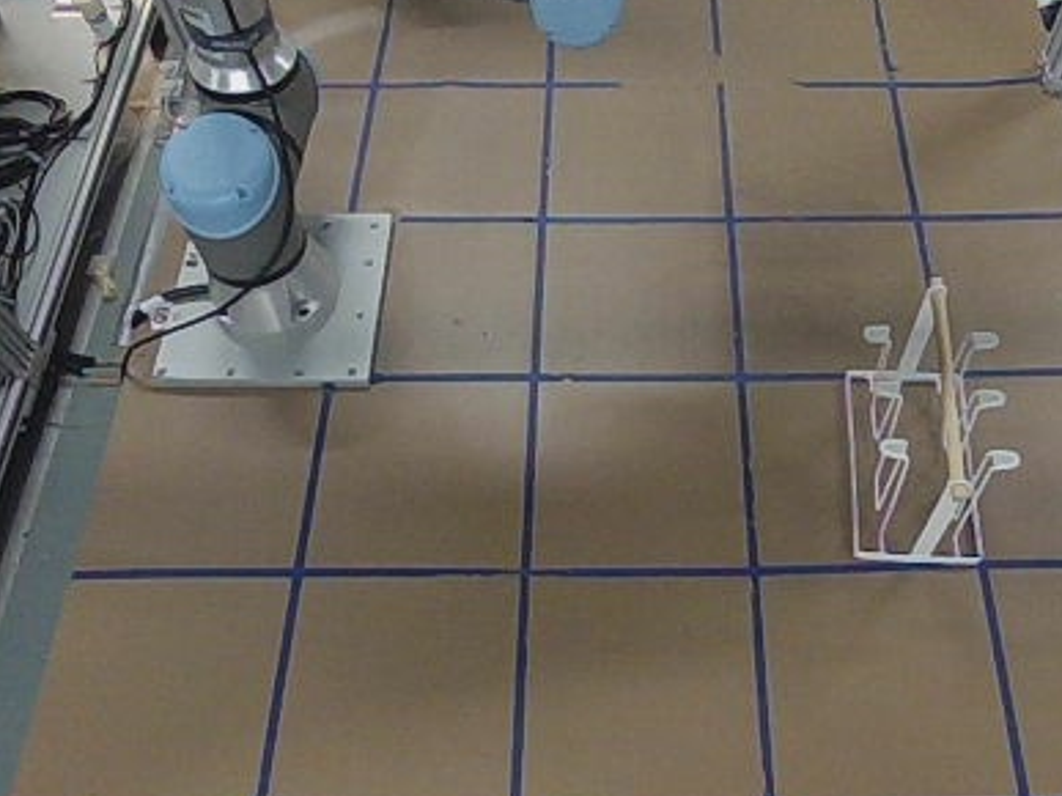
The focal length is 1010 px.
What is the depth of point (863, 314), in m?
1.223
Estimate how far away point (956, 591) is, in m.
1.047
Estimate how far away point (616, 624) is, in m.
1.034
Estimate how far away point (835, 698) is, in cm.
99.5
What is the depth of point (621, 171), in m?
1.340
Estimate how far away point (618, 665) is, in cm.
101.3
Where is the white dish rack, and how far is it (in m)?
(923, 478), 1.107 m
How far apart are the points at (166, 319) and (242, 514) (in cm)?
29.0
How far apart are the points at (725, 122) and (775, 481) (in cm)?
55.1
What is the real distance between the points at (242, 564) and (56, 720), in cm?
22.2
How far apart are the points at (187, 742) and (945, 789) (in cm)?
72.4
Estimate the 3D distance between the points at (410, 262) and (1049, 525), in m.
0.808
